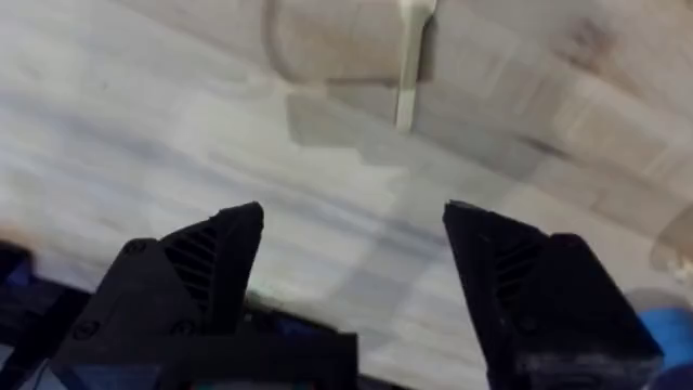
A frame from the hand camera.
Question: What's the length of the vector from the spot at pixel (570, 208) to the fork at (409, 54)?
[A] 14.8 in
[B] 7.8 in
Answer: B

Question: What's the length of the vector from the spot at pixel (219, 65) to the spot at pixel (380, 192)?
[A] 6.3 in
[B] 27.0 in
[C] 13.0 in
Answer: A

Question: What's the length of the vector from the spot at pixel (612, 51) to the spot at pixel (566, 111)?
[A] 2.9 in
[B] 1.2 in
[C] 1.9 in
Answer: C

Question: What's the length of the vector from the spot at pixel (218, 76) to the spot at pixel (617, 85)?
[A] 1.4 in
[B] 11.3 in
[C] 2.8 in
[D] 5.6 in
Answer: B

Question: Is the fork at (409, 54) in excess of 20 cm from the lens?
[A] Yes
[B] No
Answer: A

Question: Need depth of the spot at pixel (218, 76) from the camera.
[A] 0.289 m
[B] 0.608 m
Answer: A

